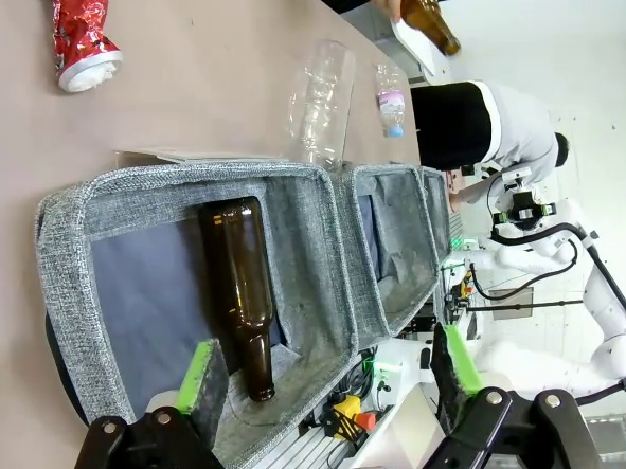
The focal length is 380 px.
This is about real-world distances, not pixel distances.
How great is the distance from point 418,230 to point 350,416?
0.414m

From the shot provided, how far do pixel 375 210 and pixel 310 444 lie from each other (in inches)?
18.98

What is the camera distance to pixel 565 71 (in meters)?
2.512

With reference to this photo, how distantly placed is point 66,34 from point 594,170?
11.192 ft

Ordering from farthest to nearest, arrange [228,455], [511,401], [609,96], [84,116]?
[609,96]
[228,455]
[84,116]
[511,401]

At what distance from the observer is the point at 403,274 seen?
2.353 ft

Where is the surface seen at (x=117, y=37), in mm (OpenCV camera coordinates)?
(-163, -165, 262)

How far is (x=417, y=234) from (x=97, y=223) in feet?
1.914

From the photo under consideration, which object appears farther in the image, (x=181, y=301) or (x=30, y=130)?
(x=181, y=301)

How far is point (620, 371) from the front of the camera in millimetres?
655

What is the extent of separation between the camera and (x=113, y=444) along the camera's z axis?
0.080 meters

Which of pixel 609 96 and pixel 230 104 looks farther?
pixel 609 96

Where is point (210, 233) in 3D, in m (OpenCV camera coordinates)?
(-0.085, -0.001, 0.311)

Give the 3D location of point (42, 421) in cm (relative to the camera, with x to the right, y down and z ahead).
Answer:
(-18.2, 12.5, 19.0)

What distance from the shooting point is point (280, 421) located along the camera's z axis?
312 mm

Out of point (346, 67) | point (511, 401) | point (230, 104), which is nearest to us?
point (511, 401)

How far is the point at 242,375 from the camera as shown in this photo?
1.144 ft

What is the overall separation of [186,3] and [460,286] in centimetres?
203.3

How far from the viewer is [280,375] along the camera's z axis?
398mm

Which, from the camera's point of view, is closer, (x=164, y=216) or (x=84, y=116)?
(x=84, y=116)

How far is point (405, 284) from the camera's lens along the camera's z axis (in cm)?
68.6

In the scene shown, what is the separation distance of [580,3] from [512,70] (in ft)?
3.155

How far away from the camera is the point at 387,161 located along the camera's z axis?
2.646ft
